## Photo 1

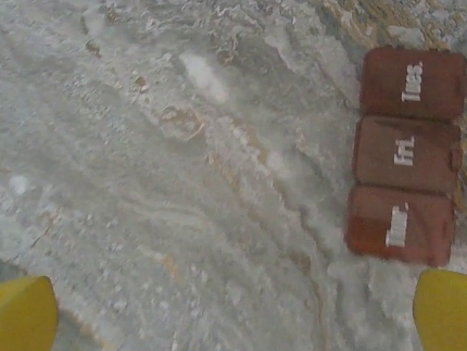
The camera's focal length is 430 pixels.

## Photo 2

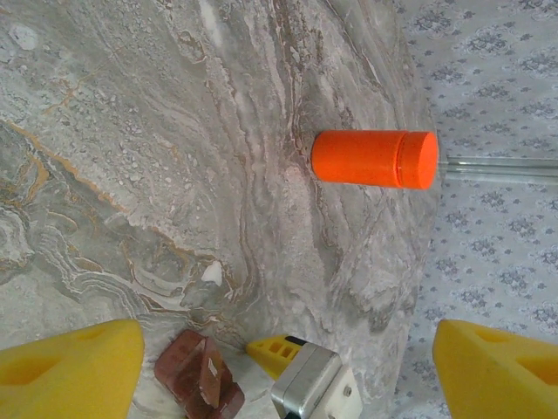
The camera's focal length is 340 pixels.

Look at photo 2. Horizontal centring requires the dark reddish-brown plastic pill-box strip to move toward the right.
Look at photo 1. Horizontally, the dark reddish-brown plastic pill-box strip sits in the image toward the right.
